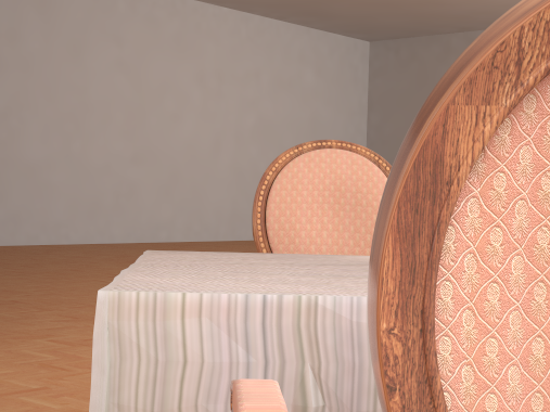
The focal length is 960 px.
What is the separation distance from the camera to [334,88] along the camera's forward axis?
18.8 meters

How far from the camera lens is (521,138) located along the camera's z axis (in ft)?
1.66

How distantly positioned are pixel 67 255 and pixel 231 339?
10982 mm

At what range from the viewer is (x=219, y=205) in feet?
54.1

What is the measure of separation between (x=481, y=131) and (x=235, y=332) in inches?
23.8

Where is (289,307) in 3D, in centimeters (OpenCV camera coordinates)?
(2, 11, 106)

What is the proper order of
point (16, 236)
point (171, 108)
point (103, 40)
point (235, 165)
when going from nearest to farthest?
point (16, 236) < point (103, 40) < point (171, 108) < point (235, 165)

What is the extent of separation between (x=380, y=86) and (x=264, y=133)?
3353mm

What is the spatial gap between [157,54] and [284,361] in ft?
48.0

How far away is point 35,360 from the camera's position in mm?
4422

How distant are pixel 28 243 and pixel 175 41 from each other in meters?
4.21

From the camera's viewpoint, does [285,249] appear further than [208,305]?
Yes

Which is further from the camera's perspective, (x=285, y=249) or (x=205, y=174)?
(x=205, y=174)

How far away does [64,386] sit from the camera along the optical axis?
12.6 feet

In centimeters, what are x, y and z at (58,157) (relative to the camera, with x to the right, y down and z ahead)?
(-315, -70, 1396)

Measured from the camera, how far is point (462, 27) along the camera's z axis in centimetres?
1775

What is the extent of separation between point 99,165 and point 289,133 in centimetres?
446

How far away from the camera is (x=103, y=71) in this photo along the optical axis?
572 inches

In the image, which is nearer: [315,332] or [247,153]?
[315,332]

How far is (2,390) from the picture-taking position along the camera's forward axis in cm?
374

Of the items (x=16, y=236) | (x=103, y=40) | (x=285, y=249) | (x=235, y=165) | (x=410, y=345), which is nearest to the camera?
(x=410, y=345)

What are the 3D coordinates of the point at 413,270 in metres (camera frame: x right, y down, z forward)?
(0.07, 0.03, 0.51)

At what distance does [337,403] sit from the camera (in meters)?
1.06
